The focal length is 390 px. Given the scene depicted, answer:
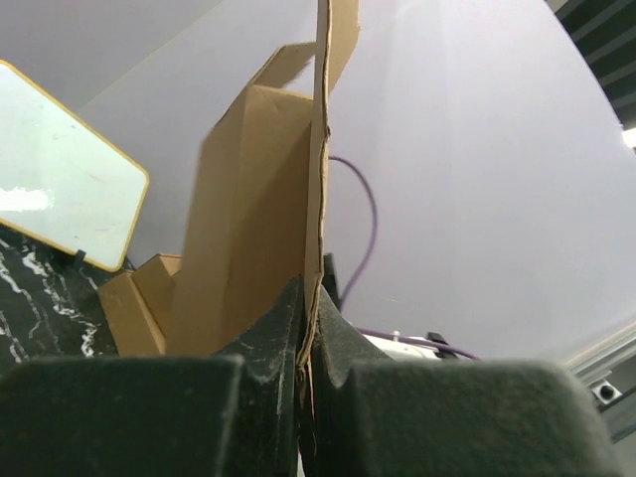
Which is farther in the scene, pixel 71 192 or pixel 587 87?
pixel 587 87

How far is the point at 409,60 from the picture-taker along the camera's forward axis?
774mm

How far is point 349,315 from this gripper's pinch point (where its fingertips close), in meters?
0.689

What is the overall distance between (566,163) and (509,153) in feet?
0.373

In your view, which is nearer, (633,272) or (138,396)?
(138,396)

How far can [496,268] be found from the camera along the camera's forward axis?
0.789 meters

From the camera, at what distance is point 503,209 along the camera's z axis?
780 mm

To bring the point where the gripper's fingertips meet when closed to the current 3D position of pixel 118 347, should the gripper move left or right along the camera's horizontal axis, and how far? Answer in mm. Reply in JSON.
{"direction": "left", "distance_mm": 299}

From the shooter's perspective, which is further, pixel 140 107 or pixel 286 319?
pixel 140 107

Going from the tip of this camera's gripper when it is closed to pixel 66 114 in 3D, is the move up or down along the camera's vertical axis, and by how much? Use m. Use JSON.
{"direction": "up", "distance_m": 0.219}

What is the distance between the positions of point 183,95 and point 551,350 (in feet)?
3.082

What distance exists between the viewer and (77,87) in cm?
79.3

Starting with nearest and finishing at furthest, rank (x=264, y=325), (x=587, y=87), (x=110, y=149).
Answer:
(x=264, y=325)
(x=110, y=149)
(x=587, y=87)

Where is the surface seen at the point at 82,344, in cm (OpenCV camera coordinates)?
(-32.5, 14.7, 55.1)

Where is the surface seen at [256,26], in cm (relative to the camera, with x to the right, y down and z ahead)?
(-11.3, -45.3, 81.4)

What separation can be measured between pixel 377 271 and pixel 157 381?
79.2 cm

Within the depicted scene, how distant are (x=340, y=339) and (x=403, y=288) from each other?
74.6cm

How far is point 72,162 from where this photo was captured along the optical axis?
2.015ft

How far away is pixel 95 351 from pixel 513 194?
2.600ft

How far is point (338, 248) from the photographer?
0.811 meters

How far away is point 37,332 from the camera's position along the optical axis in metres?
0.495

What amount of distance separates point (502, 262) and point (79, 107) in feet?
3.160

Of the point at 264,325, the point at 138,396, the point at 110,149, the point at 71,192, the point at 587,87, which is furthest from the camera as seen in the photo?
the point at 587,87

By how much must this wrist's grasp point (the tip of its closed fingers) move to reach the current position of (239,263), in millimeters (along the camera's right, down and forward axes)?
(-29, -9, 20)

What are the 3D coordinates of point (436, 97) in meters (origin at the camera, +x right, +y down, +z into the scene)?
(0.252, -0.287, 0.775)

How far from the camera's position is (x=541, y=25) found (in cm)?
75.0

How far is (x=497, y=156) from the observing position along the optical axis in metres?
0.774
